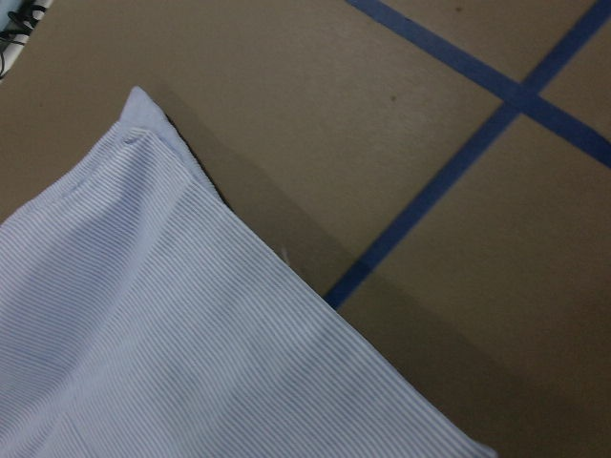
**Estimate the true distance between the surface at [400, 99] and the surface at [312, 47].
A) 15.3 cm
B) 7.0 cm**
B

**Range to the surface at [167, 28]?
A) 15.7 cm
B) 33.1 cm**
B

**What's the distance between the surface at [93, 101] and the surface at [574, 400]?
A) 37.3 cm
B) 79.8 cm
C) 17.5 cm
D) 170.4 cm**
A

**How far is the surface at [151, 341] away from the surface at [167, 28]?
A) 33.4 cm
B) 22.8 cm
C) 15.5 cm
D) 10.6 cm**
B

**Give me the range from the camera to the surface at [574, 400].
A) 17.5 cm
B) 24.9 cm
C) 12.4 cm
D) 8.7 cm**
A

